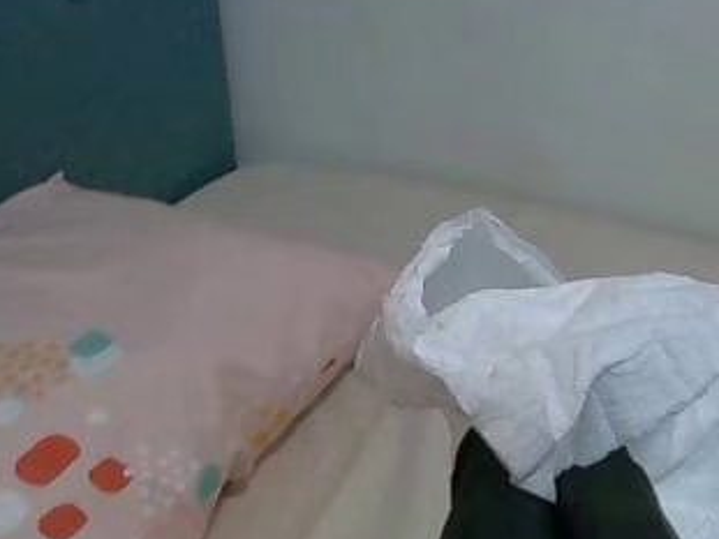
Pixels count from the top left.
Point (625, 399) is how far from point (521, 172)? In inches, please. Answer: roughly 37.7 inches
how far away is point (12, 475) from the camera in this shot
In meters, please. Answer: Somewhere near 0.535 meters.
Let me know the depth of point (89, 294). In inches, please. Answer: Estimated at 26.2 inches.
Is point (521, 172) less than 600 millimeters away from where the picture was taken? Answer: no
